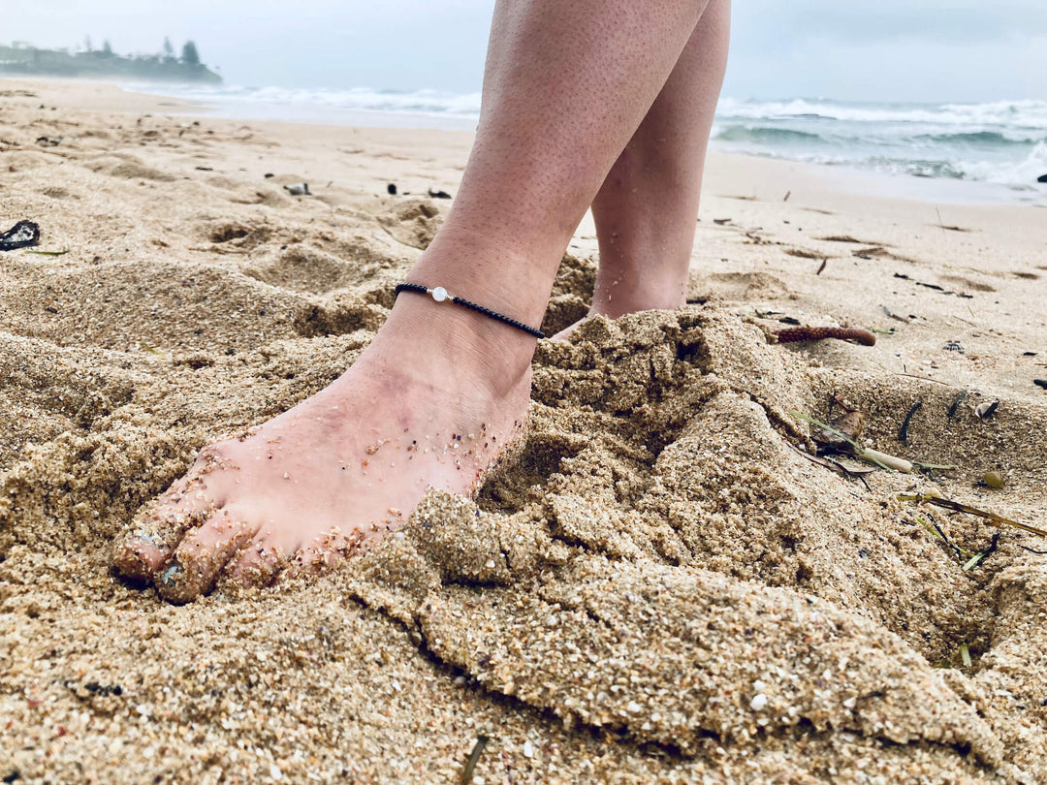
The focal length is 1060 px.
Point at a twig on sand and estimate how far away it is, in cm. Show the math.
Location: (826, 334)
Endpoints: (775, 332), (875, 336)
Span in the image = sqrt((875 - 775)^2 + (336 - 332)^2) = 100 px
True span: about 7.1 cm
Distance = focal length * true span / span in the image = 1060 * 7.1 / 100 = 75.3 cm
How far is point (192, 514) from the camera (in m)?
0.468
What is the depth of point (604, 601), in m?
0.424
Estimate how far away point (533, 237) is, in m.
0.536
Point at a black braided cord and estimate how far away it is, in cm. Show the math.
Location: (473, 308)
Endpoints: (396, 284), (545, 334)
Span in the image = sqrt((545 - 396)^2 + (334 - 284)^2) = 157 px
True span: about 8.0 cm
Distance = focal length * true span / span in the image = 1060 * 8.0 / 157 = 54.0 cm
